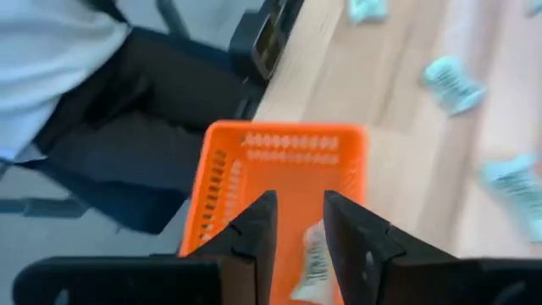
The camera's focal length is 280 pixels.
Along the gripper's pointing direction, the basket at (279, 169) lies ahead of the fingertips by 0.119 meters.
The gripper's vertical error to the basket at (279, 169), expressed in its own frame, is 0.038 meters down.
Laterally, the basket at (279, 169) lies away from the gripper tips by 0.005 meters left.
